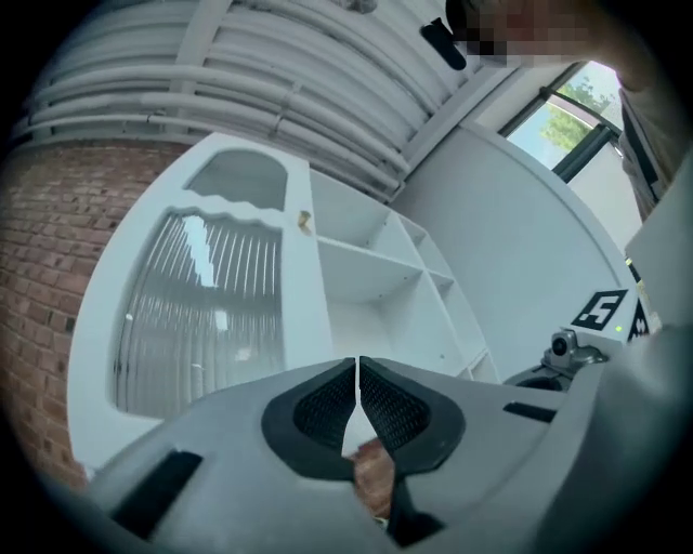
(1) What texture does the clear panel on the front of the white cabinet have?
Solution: Vertical ribs or flutes
(2) Estimate depth: the point at column 250, row 337. No need to be exact.
Solution: The z-distance from the camera to the point at column 250, row 337 is 148 mm.
(3) Which of the point at column 275, row 262 and the point at pixel column 206, row 304 is the camera farther from?
Solution: Of the point at column 275, row 262 and the point at pixel column 206, row 304, the one farther from the camera is the point at column 275, row 262.
(4) distance camera the point at column 302, row 302
No need to be exact.
Solution: The distance from the camera to the point at column 302, row 302 comes out to 197 mm.
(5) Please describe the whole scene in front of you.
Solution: You are looking up at a white cabinet with a glazed front panel and empty-looking open shelves, with your dark gripper fingers in the foreground. A brick wall is on the left, and white pipes run along the ceiling above. On the right are a window with greenery outside, part of a person, and a device with a black-and-white marker on it.
(6) Is the point at column 274, row 390 more remote from the camera than the point at column 479, row 159? Return a boolean.
Solution: False
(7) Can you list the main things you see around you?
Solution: White cabinet, brick wall, ceiling pipes, window, another gripper device, part of a person
